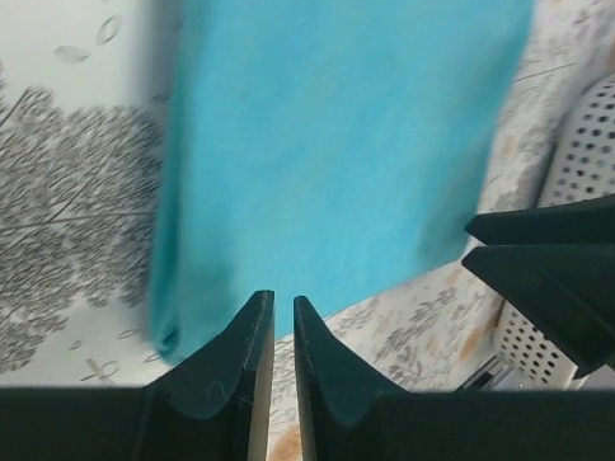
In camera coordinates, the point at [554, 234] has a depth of 10.9in.
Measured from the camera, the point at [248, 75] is 6.0in away.
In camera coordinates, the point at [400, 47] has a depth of 8.0in.
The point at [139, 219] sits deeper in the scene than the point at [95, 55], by 1.2in.
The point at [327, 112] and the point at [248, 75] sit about 1.7in from each other.
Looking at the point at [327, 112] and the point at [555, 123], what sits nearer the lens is the point at [327, 112].
